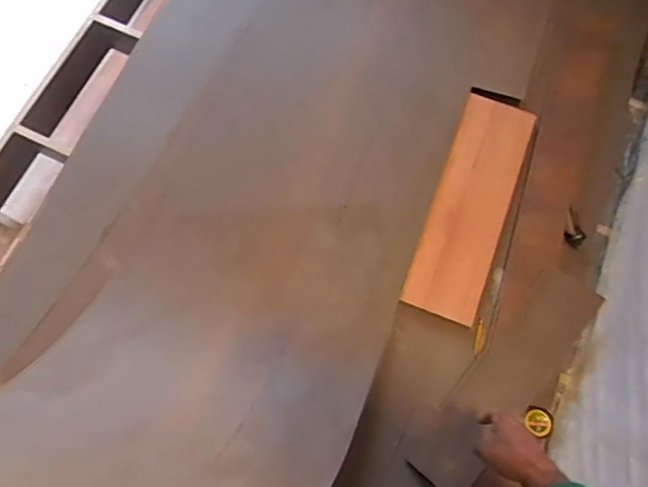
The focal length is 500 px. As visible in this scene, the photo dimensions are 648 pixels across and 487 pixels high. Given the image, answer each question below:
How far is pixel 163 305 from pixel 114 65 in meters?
0.75

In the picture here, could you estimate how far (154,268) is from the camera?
3.610 ft

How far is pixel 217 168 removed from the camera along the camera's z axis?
1121 millimetres

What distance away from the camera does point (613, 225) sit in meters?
1.01

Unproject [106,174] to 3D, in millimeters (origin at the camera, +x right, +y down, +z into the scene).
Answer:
(-495, -157, 1140)

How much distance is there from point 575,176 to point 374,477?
0.82 m

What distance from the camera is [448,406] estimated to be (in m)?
1.01

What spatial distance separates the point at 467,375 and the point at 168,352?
61.9 centimetres

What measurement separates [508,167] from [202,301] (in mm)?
744

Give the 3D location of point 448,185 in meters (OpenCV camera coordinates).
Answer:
(0.281, -0.130, 1.133)

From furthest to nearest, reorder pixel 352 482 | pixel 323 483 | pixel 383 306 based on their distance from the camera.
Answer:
pixel 383 306, pixel 352 482, pixel 323 483

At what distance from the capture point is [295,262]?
3.457ft

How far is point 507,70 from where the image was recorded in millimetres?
1106

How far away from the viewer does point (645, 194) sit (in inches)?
37.66

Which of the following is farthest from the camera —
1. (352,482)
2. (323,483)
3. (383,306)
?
(383,306)

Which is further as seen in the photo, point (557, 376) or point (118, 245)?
point (118, 245)

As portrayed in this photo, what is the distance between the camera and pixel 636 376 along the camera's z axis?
897mm

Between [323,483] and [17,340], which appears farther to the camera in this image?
[17,340]

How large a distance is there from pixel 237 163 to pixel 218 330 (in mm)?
366

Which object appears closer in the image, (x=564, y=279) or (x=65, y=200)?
(x=564, y=279)

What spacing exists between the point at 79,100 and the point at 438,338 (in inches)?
45.02

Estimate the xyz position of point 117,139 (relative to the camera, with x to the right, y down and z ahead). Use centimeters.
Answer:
(-47.6, -23.8, 115.3)

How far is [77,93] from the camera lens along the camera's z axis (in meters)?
1.38
